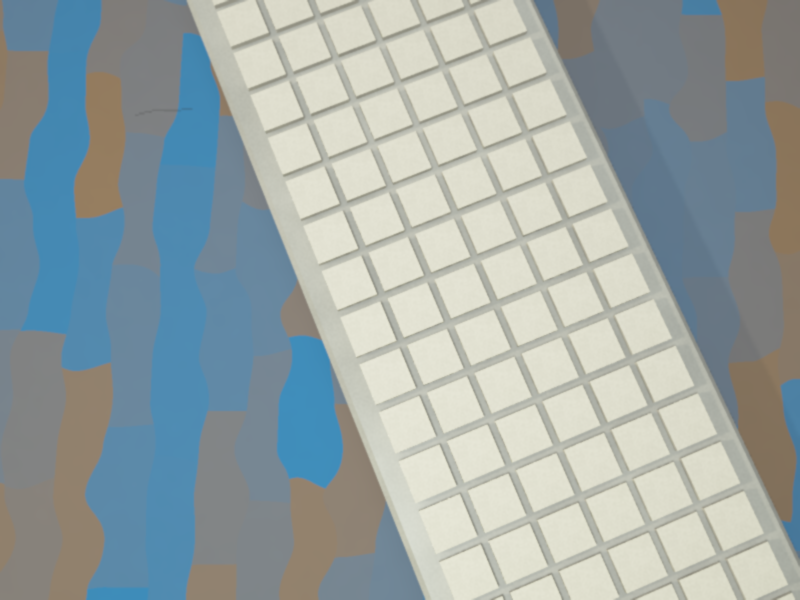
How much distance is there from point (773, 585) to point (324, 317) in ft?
0.614

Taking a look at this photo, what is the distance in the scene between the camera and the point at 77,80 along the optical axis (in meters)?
0.369

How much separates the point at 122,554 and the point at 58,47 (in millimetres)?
206

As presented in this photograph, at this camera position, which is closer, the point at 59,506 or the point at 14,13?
the point at 59,506

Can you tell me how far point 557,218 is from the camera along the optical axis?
0.341m

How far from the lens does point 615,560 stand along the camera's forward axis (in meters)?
0.318

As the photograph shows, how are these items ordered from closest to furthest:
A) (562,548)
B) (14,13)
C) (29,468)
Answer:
(562,548)
(29,468)
(14,13)

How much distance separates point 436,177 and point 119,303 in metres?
0.133

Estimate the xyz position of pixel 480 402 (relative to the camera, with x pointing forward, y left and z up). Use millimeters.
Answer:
(331, -30, -38)

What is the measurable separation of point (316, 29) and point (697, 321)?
0.189m

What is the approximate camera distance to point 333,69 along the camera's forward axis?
1.155ft

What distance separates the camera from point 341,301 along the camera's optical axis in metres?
0.335

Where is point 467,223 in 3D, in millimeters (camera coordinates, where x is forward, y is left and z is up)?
(341, -26, 29)

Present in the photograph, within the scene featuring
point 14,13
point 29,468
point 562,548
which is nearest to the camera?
point 562,548

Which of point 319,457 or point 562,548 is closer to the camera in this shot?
point 562,548

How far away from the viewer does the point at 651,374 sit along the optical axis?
0.330 meters

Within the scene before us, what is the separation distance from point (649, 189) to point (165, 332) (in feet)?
0.658

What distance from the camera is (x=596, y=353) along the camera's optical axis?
1.088ft

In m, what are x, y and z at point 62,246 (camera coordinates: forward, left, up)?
(0.356, 0.134, 0.021)

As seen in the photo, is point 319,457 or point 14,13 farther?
point 14,13

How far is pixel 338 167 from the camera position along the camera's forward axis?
344mm

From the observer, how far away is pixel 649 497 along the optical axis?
32.2 centimetres

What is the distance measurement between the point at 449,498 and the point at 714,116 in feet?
0.621
